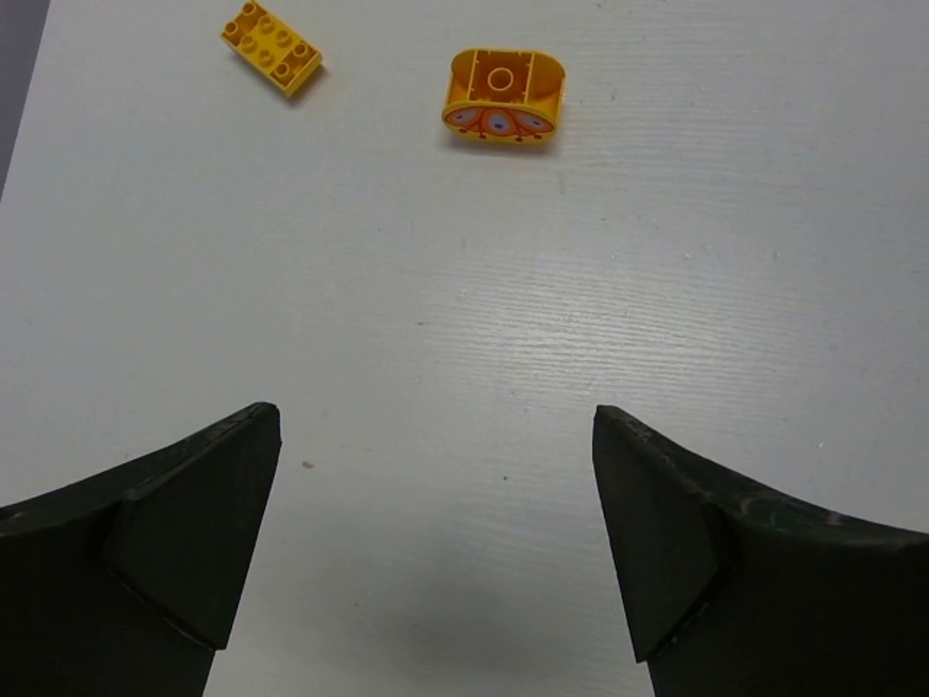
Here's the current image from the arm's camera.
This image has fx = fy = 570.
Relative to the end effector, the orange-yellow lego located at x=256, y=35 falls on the left.
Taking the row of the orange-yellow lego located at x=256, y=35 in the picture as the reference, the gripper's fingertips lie below it.
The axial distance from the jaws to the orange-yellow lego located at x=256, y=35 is 29.1 cm.
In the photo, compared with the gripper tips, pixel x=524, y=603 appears lower.
